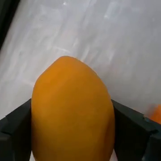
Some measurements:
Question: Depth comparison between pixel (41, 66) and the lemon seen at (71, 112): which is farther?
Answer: pixel (41, 66)

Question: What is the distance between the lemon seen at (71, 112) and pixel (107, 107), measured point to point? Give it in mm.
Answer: about 21 mm

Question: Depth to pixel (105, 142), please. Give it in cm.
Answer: about 7.6 cm

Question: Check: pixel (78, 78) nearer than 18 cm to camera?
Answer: yes

